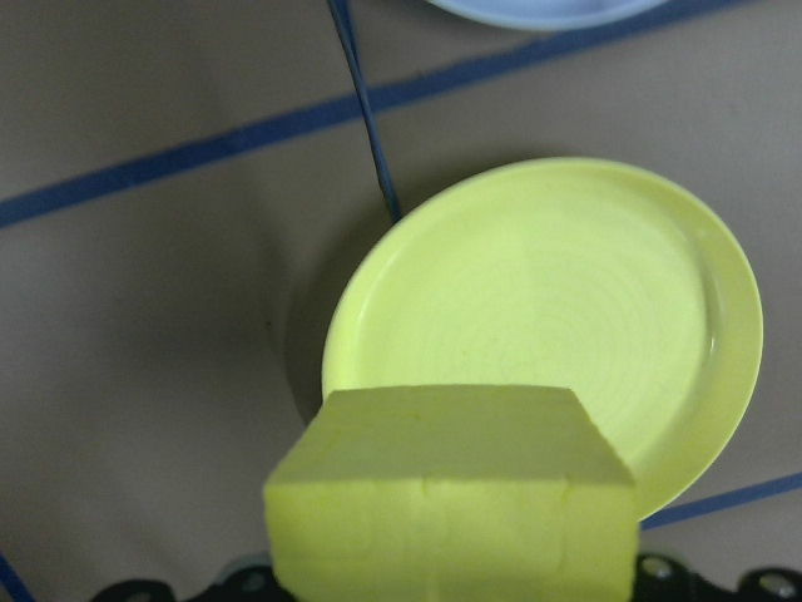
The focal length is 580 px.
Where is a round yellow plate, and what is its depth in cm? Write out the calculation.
Position in the image: (564, 315)
Opposite edges: (380, 243), (754, 385)
Size in pixels = sqrt((754 - 380)^2 + (385 - 243)^2) = 400 px
True size ≈ 18.7 cm
Depth = focal length * true size / size in pixels = 580 * 18.7 / 400 = 27.1 cm
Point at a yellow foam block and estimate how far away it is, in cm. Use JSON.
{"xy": [453, 502], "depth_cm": 10.6}
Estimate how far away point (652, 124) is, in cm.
24.4
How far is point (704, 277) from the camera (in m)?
0.262
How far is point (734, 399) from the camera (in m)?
0.275
